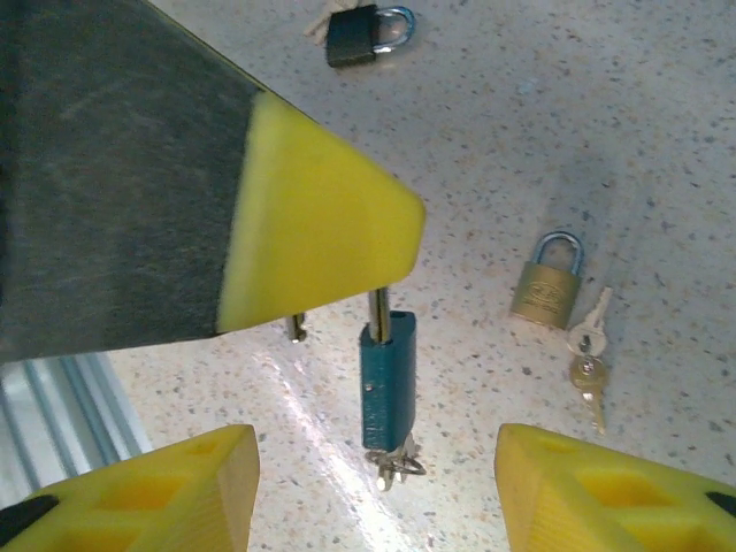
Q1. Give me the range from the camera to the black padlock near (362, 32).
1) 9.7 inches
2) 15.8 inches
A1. 1

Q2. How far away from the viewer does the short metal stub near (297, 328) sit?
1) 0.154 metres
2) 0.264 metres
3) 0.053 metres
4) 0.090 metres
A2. 4

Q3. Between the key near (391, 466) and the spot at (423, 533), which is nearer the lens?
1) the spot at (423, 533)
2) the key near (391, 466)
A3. 2

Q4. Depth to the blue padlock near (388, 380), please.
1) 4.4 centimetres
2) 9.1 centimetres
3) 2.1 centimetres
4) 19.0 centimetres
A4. 2

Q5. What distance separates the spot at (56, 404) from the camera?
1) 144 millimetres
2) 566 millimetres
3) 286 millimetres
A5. 3

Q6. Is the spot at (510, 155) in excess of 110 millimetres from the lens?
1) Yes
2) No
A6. 1

